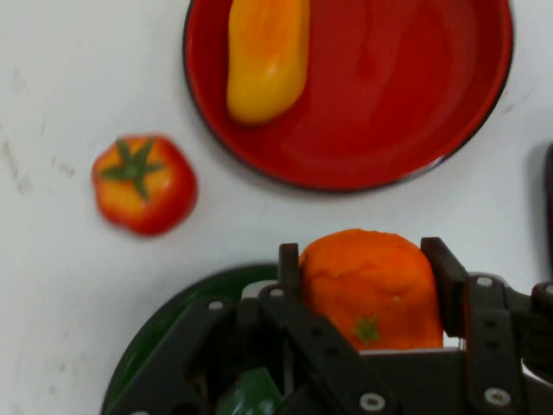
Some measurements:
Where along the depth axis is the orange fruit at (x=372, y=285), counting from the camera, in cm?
About 16.0 centimetres.
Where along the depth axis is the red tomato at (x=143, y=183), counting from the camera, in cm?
About 35.8 centimetres.
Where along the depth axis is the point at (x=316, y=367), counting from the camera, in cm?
About 10.2 centimetres.
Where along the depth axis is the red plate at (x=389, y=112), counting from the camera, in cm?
About 39.7 centimetres.
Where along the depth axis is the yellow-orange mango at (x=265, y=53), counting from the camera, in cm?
About 37.5 centimetres.
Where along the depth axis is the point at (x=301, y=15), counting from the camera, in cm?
About 38.7 centimetres.
